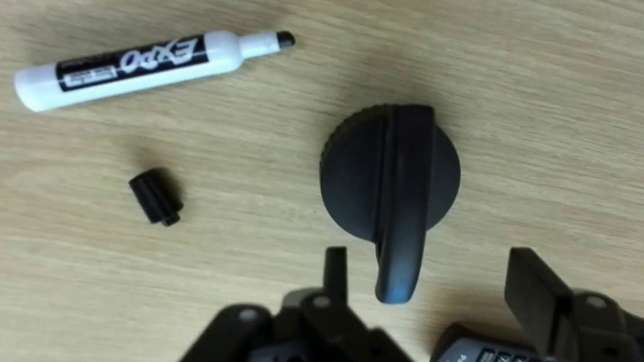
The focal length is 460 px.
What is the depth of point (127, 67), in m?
0.196
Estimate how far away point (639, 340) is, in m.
0.115
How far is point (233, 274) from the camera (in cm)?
27.5
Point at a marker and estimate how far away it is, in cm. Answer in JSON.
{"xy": [79, 80], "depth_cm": 19.7}
